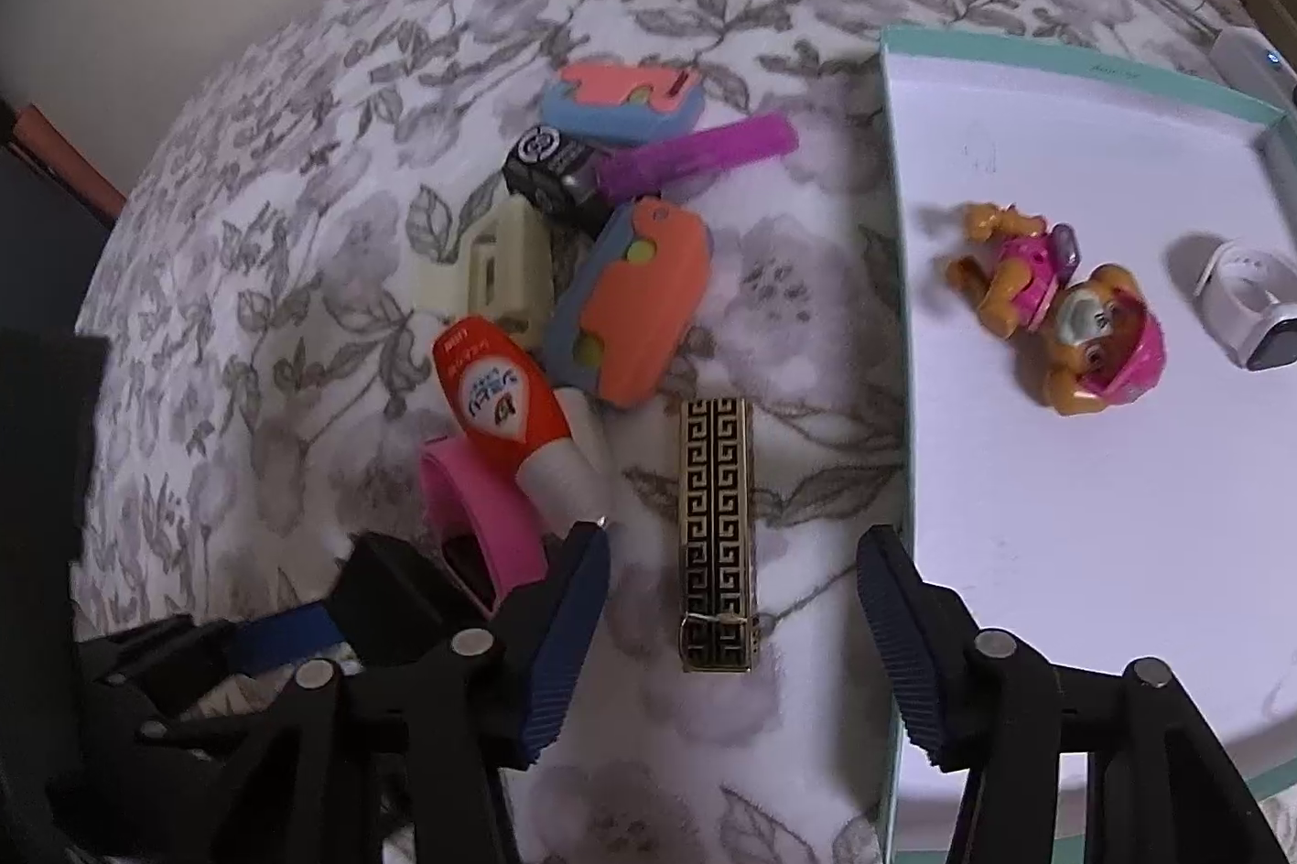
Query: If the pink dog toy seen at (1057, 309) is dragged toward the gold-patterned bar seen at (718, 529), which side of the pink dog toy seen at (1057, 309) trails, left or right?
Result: right
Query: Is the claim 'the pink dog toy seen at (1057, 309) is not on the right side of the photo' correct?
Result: no
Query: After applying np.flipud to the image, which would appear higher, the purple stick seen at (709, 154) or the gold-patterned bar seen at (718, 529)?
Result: the gold-patterned bar
